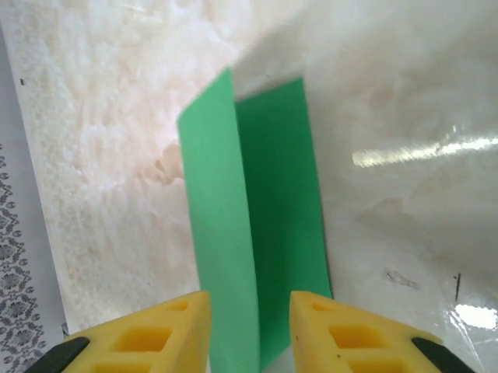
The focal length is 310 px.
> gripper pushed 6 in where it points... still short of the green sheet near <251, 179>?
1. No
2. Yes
1
